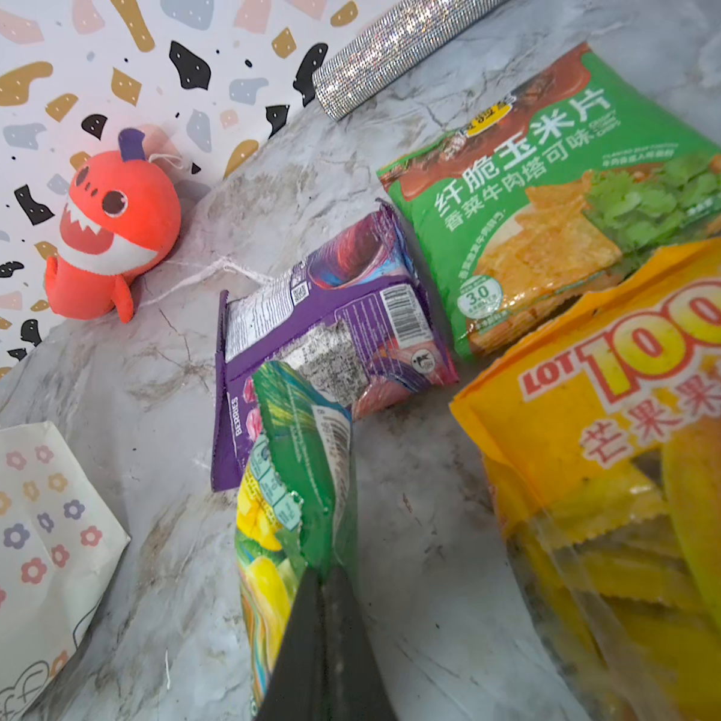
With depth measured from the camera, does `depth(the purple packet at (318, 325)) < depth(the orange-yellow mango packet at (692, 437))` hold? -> no
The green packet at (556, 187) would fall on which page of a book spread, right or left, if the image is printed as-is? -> right
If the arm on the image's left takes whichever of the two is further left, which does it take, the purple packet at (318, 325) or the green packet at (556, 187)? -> the purple packet
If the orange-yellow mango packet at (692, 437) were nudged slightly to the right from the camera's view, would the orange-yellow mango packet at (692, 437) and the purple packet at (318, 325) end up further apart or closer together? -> further apart
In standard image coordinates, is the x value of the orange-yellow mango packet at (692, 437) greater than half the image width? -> yes
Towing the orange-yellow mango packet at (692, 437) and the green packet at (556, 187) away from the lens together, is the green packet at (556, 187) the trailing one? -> no
